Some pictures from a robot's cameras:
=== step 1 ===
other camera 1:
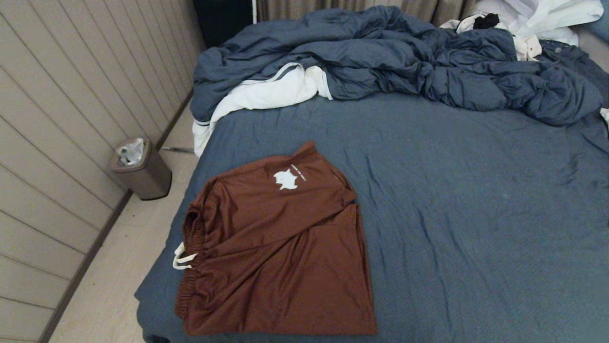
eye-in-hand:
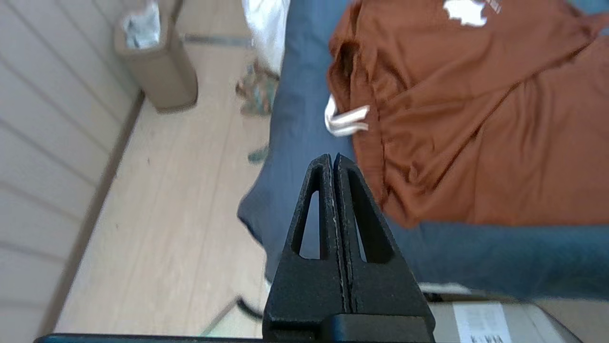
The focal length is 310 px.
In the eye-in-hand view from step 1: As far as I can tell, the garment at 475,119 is 415 mm from the camera.
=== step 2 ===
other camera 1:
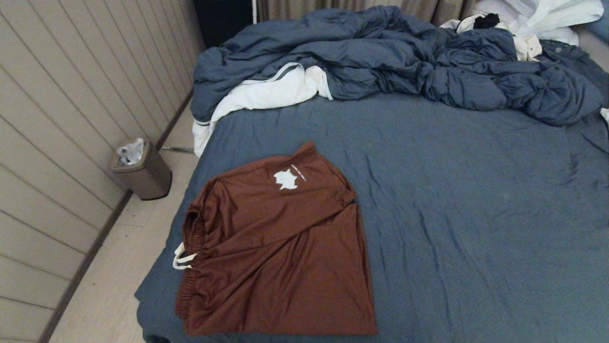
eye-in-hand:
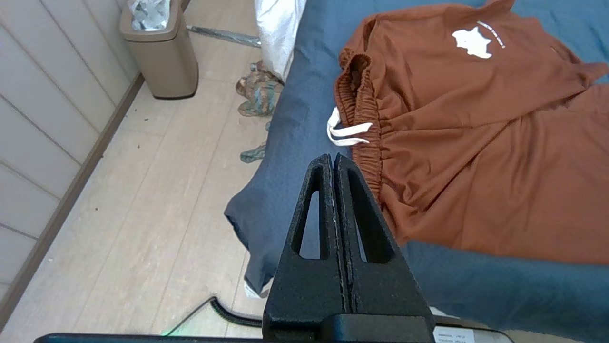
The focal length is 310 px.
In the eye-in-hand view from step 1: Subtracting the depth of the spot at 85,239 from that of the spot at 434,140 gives -605 mm.
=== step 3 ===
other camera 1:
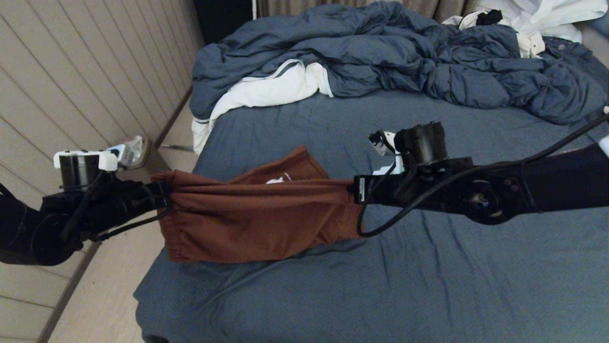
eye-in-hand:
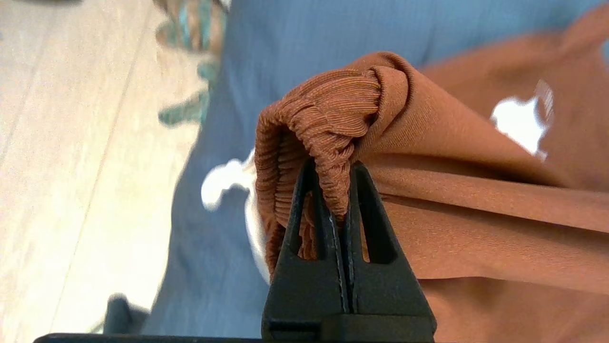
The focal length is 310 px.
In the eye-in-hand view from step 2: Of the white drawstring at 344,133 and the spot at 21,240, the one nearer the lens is the white drawstring at 344,133.
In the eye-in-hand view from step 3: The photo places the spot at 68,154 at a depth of 730 mm.
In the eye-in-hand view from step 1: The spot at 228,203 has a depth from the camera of 1053 mm.
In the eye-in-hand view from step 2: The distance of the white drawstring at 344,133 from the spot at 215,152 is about 792 mm.
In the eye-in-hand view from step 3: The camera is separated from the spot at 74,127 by 736 mm.
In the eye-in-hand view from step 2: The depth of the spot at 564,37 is 593 mm.
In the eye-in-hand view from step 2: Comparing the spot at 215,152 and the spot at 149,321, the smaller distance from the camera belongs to the spot at 149,321.
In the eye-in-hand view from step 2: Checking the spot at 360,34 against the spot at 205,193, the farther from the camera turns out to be the spot at 205,193.
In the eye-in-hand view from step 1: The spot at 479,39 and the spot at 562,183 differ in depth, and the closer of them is the spot at 562,183.
